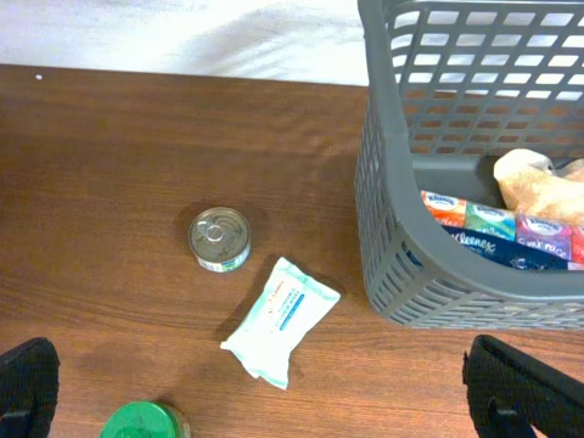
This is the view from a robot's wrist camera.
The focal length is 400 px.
In gripper-forward terms, how far away is the mint wipes pack at pixel [295, 302] from the tips? Round it. Write numbers in words. Answer: eleven inches
With 6 inches more along my pointing direction, would I still be short of the small tin can at pixel [219, 232]? Answer: yes
How far left or right should I steer the arm to line up with the small tin can at pixel [219, 232]? Round it. Write numbers in words. Answer: left: three inches
Horizontally speaking, is the mint wipes pack at pixel [295, 302] right of the tool tip? Answer: yes
